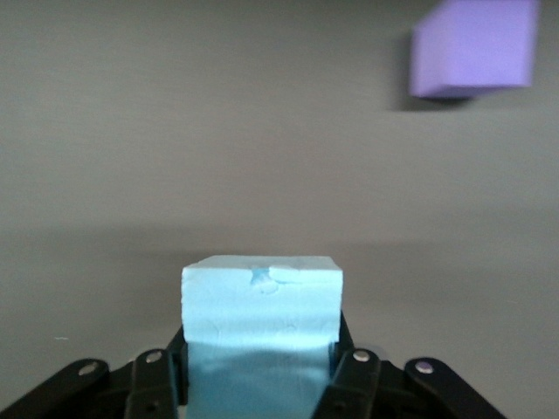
**Question:** Calculate the distance from pixel [429, 323] to the blue block @ [261, 323]. Round it.
**Answer:** 28cm

**Question:** Okay, how far behind pixel [129, 68] does pixel [429, 323] sit? Round it.
**Answer:** 5cm

**Question:** What distance is pixel [219, 312] from the camera at? Round it.
**Answer:** 13cm

**Question:** Which of the two, pixel [433, 276] or the blue block @ [261, 323], is further from the camera?
**Answer:** Pixel [433, 276]

**Question:** How much more depth does pixel [500, 42] have than pixel [215, 270]? Round it.
**Answer:** 13cm

**Question:** How far does the camera sit from pixel [351, 236]? Round it.
**Answer:** 33cm

**Question:** how far pixel [219, 312] from pixel [433, 276]
Round it.
**Answer:** 28cm

